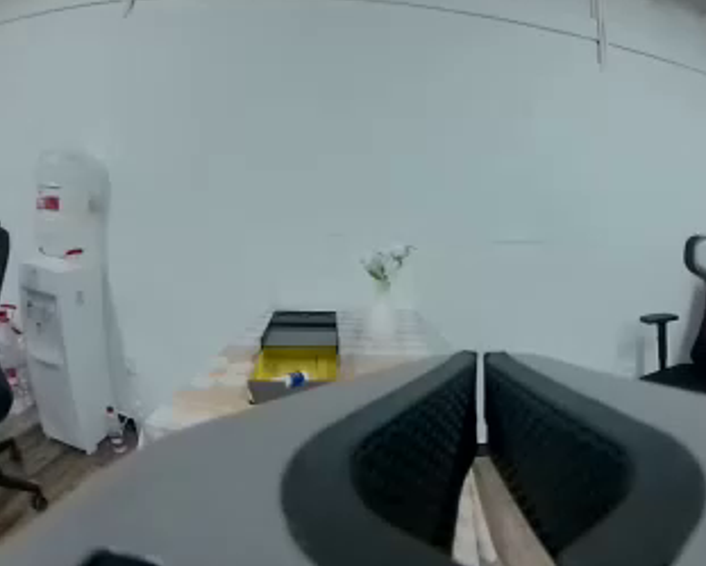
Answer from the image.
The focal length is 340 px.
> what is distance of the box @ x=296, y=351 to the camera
Approx. 97.9 cm
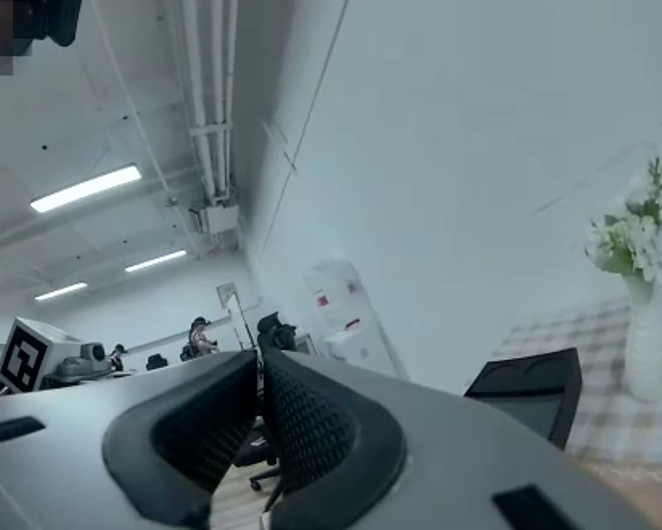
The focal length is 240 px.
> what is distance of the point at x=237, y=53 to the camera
Approx. 178.2 cm
